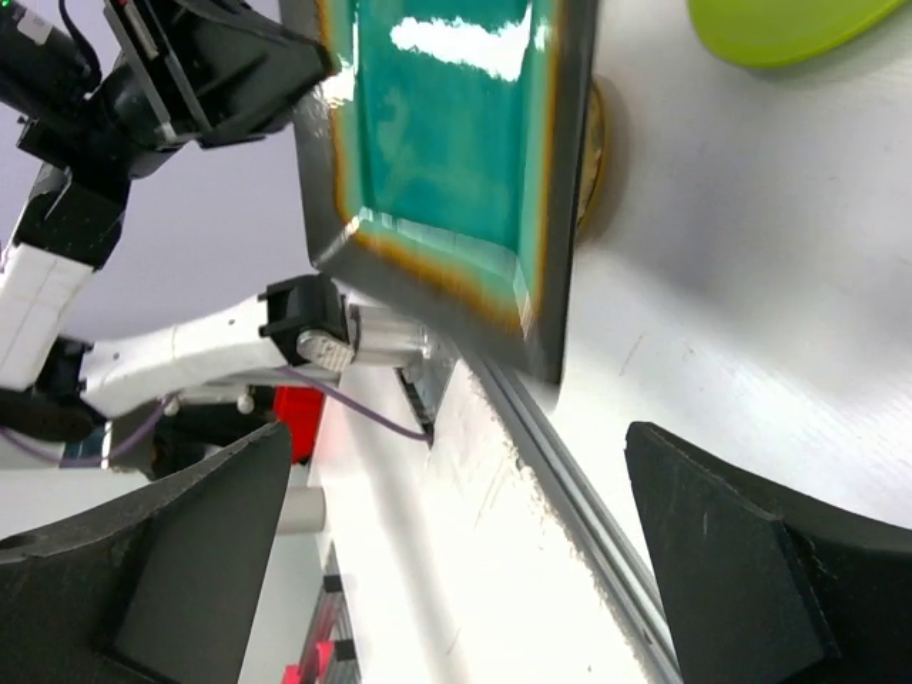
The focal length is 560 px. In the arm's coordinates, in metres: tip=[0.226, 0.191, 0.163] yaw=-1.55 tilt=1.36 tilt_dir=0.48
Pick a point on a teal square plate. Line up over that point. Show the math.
Teal square plate: at (438, 138)
Spot straight below the gripper: (849, 442)
Offset right in the picture ≈ -0.057 m
Offset up in the picture ≈ 0.128 m
Picture right, in the arm's axes = (cos(yaw), sin(yaw)) = (cos(-1.55), sin(-1.55)) = (0.021, -1.000)
Picture up, in the arm's axes = (-sin(yaw), cos(yaw)) = (1.000, 0.021)
Move = offset right × picture right + offset up × picture up = -0.057 × (0.021, -1.000) + 0.128 × (1.000, 0.021) = (0.127, 0.060) m
Target = tip + move = (0.226, 0.191) + (0.127, 0.060) = (0.353, 0.251) m
Distance to move = √(0.127² + 0.060²) = 0.140 m
Lined up already (within 0.02 m)? 0.140 ≥ 0.02, so no
